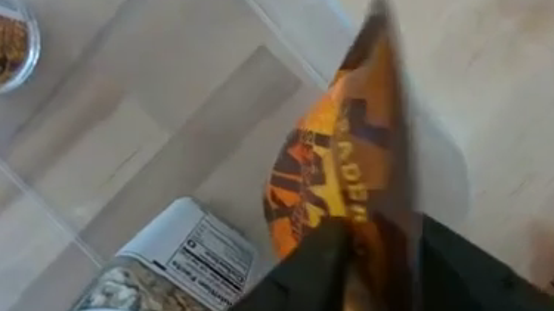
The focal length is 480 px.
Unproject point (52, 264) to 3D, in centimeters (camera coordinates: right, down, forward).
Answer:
(-9.2, 4.5, 20.9)

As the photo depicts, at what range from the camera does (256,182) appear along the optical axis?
0.657ft

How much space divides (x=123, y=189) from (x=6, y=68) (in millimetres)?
60

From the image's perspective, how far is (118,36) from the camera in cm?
19.7

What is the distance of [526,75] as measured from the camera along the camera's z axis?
0.19 metres

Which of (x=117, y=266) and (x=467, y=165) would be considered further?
(x=467, y=165)

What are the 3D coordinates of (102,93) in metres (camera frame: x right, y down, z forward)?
(-0.069, -0.025, 0.199)

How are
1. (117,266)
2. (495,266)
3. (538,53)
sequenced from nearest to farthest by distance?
(495,266) < (117,266) < (538,53)

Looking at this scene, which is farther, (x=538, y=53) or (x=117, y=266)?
(x=538, y=53)

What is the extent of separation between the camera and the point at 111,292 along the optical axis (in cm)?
11.4

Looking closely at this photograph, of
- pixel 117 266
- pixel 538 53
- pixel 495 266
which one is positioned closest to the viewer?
pixel 495 266

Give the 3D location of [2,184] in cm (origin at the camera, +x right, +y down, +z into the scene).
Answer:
(-11.0, 1.2, 20.6)

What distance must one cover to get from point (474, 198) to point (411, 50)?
0.225 feet

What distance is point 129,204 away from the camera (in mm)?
204

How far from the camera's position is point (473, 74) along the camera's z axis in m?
0.19

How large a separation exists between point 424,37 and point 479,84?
3.0 cm

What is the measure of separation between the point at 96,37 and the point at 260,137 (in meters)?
0.07

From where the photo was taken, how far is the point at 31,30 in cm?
18.8

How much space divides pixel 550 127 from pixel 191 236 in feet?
0.50

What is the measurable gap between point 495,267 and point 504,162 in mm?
137

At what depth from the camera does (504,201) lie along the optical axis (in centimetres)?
19.6

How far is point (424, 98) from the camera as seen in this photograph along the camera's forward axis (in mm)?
193
